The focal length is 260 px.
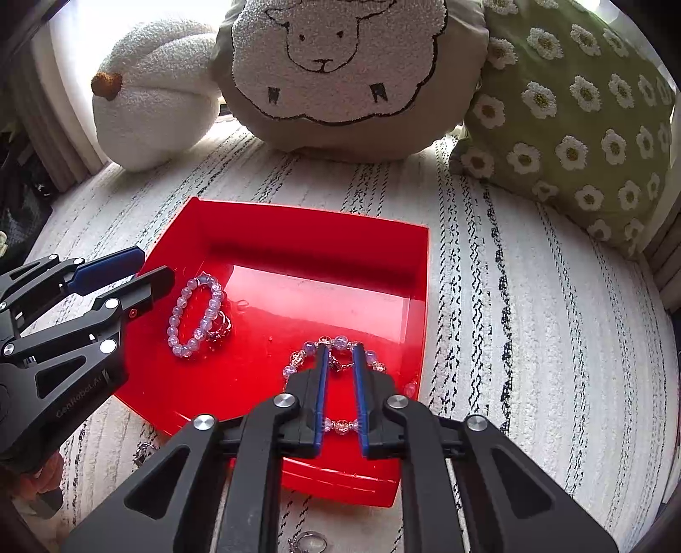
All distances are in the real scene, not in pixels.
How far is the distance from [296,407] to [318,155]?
0.322m

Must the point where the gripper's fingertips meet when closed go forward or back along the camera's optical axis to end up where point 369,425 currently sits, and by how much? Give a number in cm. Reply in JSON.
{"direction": "back", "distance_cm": 6.1}

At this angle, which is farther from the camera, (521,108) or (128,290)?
(521,108)

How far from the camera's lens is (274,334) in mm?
194

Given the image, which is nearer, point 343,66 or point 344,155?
point 343,66

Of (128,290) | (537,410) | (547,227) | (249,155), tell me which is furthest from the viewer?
(249,155)

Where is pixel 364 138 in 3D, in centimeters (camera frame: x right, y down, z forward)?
(3.1, -17.0, 27.3)

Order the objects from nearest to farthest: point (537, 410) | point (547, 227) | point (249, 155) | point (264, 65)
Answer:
point (537, 410), point (264, 65), point (547, 227), point (249, 155)

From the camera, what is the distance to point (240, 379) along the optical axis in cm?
17.4

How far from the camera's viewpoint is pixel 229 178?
31.1cm

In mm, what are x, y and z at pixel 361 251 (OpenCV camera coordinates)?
(18, -25, 208)

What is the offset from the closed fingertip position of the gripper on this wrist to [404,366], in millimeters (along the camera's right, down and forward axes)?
(44, 21, 41)

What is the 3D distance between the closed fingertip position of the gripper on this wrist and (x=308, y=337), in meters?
0.067

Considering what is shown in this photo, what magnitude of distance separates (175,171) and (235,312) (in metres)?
0.309

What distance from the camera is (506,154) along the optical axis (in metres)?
0.248

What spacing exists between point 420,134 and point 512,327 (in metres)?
0.237

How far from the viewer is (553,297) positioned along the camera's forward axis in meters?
0.203

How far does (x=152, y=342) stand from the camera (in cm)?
17.5

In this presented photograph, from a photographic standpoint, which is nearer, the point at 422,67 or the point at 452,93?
the point at 422,67

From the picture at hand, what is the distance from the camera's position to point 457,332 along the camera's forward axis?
0.192 meters

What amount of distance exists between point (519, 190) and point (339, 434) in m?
0.358

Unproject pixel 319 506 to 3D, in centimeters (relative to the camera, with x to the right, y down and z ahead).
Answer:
(-1.3, 14.9, 12.6)

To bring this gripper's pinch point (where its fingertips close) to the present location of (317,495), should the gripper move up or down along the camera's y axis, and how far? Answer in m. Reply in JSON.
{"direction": "down", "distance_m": 0.063}

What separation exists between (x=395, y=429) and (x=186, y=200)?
0.353 metres

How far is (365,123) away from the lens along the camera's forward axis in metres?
0.254

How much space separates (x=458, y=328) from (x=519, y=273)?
101 millimetres

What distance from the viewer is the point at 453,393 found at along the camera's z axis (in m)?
0.166
